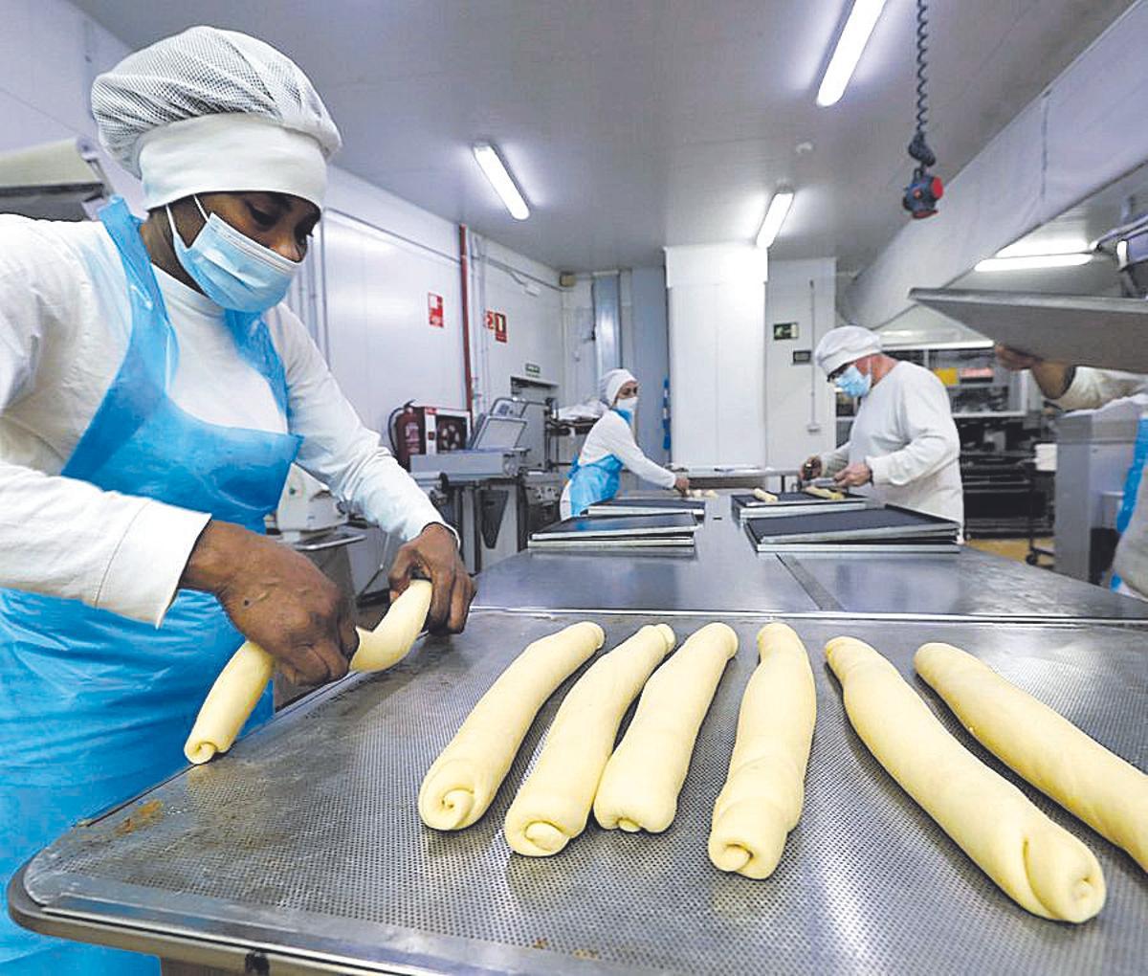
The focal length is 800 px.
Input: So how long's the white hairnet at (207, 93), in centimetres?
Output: Around 27.9 centimetres.
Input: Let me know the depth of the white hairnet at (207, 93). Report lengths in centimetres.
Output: Around 93.7 centimetres.
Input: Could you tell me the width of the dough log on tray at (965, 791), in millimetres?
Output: Around 59 millimetres.
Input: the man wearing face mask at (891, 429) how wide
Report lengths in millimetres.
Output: Around 521 millimetres.
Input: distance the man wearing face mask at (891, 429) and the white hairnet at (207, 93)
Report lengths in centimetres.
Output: Around 224.7 centimetres.
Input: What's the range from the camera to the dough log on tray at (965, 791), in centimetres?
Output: Around 65.5 centimetres.
